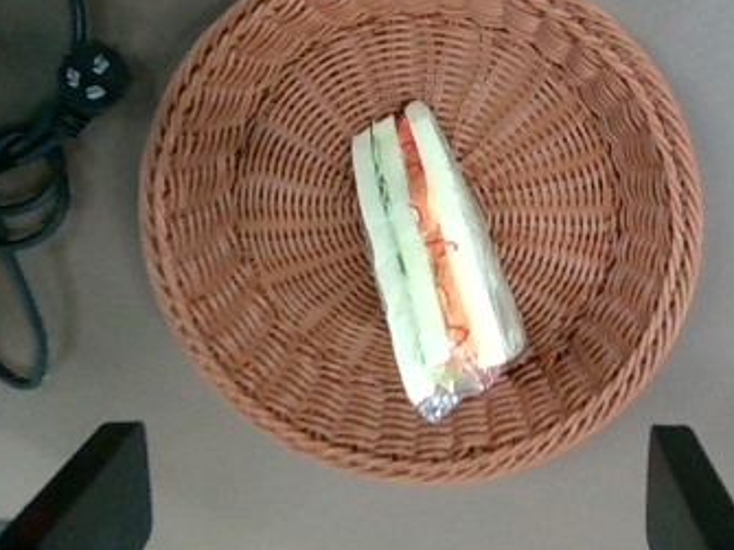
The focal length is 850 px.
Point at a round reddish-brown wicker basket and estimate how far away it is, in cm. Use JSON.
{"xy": [233, 288], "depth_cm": 48.7}
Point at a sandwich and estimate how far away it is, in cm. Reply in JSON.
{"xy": [434, 264], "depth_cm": 40.0}
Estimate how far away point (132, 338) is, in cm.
52.4
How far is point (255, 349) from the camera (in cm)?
48.5
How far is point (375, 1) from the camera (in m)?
0.438
